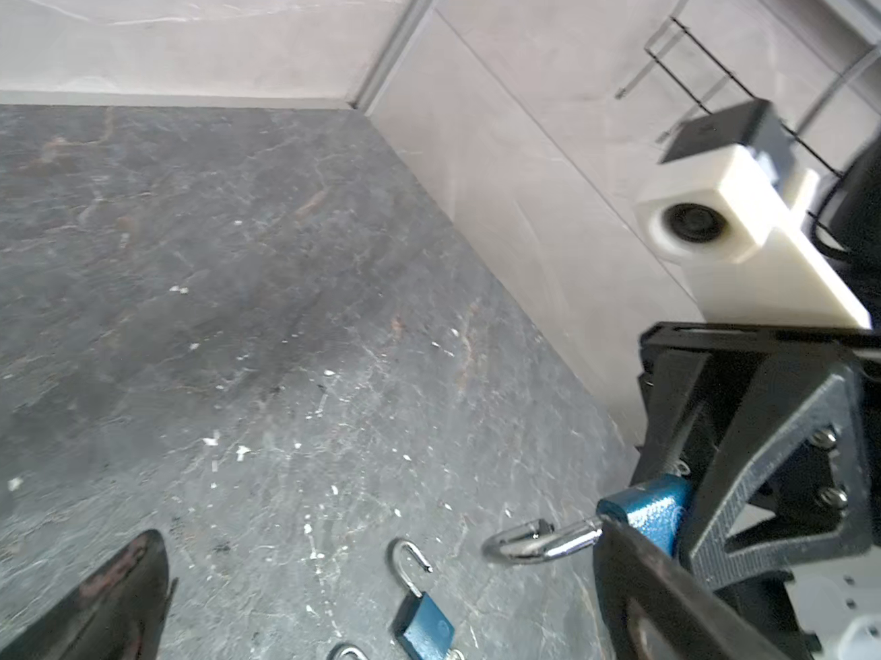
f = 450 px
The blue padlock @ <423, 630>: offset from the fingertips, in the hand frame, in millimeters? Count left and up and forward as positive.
(-27, -262, +134)
